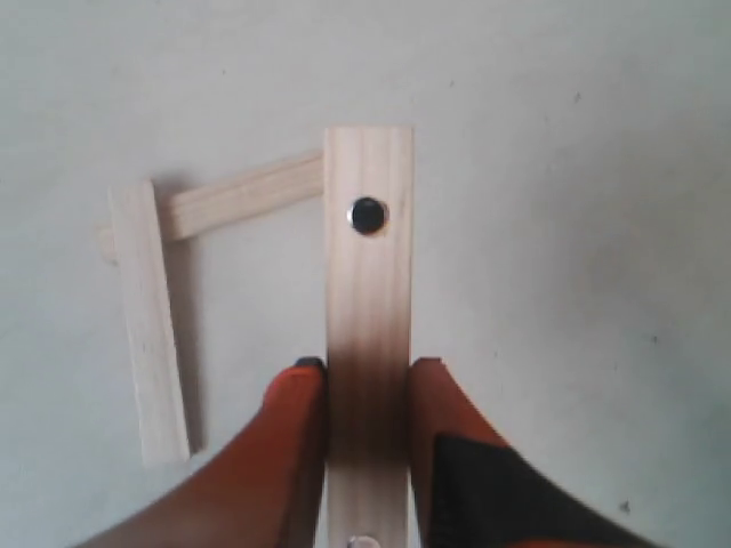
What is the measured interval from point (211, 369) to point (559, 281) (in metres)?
0.154

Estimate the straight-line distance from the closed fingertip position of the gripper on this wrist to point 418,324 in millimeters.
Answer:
123

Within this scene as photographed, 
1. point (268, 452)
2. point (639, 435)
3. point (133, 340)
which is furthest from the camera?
point (639, 435)

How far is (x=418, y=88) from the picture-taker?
259 mm

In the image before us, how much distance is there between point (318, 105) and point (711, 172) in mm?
187

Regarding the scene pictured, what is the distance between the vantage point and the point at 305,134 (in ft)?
0.817

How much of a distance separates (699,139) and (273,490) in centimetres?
27.8

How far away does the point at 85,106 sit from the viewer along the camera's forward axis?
0.243m

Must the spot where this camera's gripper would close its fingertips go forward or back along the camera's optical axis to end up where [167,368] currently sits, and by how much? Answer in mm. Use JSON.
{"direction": "forward", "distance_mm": 98}

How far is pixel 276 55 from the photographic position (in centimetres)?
25.6

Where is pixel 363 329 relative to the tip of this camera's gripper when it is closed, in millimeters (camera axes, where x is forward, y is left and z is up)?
(-16, 2, 17)

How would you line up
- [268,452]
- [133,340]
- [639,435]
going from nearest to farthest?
1. [268,452]
2. [133,340]
3. [639,435]

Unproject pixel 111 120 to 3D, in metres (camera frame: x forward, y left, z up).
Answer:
(0.243, 0.108, 0.055)

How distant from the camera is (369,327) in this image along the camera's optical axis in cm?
10.4

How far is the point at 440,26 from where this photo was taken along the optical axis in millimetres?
266

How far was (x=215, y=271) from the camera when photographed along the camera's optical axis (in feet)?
0.773

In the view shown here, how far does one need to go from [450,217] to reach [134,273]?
134 mm

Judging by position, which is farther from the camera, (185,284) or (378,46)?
(378,46)

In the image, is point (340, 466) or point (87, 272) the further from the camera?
point (87, 272)

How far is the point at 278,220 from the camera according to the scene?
0.794 ft

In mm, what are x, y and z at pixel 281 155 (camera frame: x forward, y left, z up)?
(246, 36, 41)

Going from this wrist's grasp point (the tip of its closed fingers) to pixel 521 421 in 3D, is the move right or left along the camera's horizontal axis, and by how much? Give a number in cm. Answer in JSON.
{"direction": "right", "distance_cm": 6.5}

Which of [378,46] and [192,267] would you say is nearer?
[192,267]

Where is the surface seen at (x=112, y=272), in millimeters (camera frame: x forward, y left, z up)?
(232, 103, -10)

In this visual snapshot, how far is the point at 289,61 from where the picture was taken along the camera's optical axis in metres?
0.256

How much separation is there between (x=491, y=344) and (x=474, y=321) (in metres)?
0.012

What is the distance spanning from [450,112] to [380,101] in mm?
33
